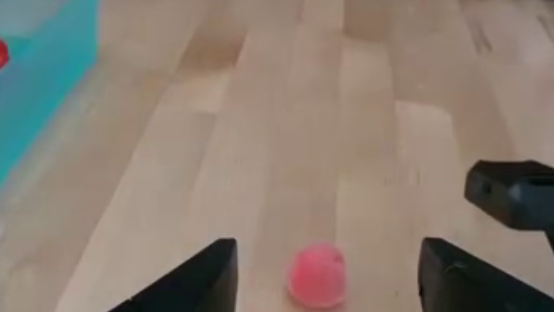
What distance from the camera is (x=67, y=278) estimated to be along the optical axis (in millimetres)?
264

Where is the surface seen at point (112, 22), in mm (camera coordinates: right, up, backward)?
(-155, 125, -480)

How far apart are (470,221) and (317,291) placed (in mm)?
133

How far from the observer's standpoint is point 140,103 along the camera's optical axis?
389 mm

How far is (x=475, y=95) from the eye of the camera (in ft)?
1.484

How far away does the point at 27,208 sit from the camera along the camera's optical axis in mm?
297

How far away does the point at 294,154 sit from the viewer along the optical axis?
363 mm

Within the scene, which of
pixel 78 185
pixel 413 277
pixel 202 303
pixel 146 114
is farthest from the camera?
pixel 146 114

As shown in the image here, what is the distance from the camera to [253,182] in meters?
0.336

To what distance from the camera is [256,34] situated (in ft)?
1.620

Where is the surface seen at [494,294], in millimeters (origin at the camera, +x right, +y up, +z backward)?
(33, -21, -76)

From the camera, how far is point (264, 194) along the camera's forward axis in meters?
0.328

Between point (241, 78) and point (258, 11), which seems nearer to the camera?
point (241, 78)

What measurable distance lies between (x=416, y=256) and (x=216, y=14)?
33.0cm

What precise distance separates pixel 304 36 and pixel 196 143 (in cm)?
19.8

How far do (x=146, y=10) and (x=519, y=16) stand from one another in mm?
434

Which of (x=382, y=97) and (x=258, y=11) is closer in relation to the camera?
(x=382, y=97)
